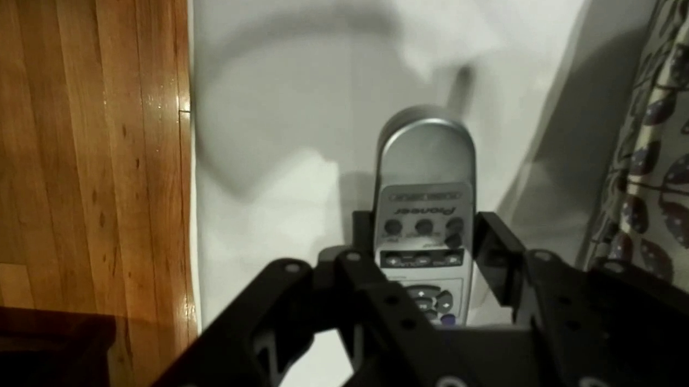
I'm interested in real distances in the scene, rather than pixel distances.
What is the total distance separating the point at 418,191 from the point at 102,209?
815 mm

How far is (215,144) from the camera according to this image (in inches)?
9.48

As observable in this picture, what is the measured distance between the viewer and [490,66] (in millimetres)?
230

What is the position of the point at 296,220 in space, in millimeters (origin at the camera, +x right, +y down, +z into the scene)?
(-31, 17, 255)

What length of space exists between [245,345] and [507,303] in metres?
0.09

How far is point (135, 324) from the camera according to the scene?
890 millimetres

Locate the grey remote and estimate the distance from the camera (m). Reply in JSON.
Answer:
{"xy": [424, 154], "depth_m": 0.149}

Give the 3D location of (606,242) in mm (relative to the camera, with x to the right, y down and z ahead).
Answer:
(124, 24, 190)

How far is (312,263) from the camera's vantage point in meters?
0.26

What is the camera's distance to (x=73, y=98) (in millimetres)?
721

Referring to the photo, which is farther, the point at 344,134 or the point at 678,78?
the point at 344,134

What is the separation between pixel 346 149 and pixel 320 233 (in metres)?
0.06

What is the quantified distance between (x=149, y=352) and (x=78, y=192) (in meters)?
0.39

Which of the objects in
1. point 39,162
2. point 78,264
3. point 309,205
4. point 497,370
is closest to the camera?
point 497,370

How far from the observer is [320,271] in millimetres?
126

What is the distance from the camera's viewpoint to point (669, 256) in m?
0.16

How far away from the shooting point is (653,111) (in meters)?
0.17

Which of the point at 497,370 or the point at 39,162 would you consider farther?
the point at 39,162
